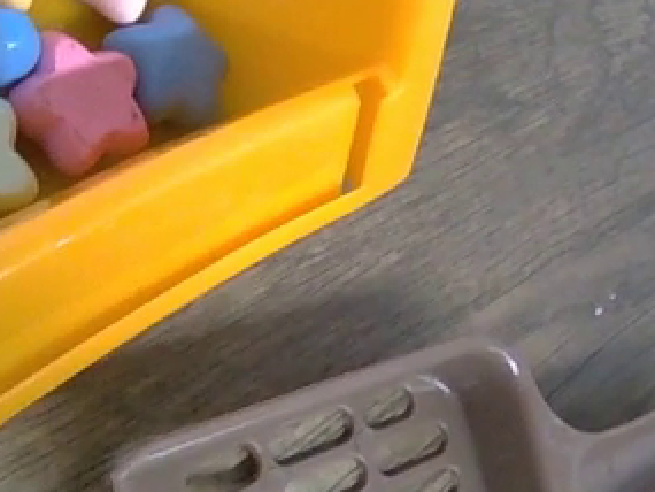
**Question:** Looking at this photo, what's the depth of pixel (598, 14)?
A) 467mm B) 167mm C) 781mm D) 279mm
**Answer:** D

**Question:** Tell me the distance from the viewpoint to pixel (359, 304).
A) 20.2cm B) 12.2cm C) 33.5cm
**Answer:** A

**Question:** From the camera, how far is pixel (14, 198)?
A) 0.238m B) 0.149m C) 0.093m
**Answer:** B

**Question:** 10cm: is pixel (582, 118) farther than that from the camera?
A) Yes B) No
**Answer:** A

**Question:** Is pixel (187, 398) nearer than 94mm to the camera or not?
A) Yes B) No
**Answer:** B

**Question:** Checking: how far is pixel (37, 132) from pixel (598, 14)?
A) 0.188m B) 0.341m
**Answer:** A

